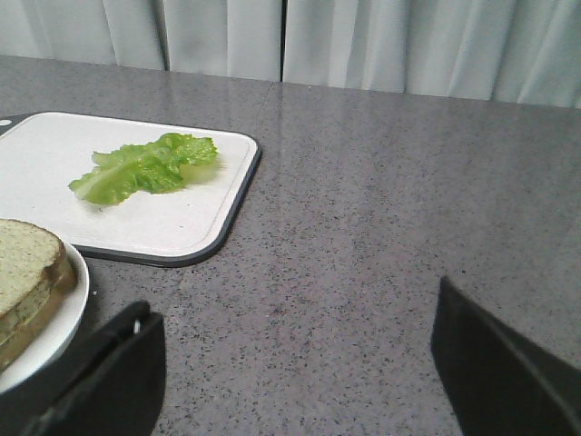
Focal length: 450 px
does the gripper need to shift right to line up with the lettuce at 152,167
No.

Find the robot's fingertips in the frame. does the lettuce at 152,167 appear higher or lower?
In the frame, the lettuce at 152,167 appears higher than the robot's fingertips.

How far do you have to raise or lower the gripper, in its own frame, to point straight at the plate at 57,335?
The gripper's vertical error to the plate at 57,335, expressed in its own frame, is 12.1 cm down.

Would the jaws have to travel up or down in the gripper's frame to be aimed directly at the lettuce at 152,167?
For pointing at the lettuce at 152,167, the required vertical shift in the gripper's frame is down.

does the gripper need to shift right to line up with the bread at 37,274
No.

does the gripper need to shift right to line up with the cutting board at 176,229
No.

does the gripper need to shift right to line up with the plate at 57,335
No.

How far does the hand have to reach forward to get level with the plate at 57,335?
Around 16.2 cm to go.

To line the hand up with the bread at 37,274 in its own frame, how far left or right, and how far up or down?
To center the bread at 37,274 on the tool axis, the gripper moves 17.6 cm left and 8.1 cm down.

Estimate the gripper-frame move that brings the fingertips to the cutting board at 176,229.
Shift 10.7 cm left, 9.2 cm down and 27.9 cm forward.

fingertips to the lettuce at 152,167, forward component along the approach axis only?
Still 35.2 cm.

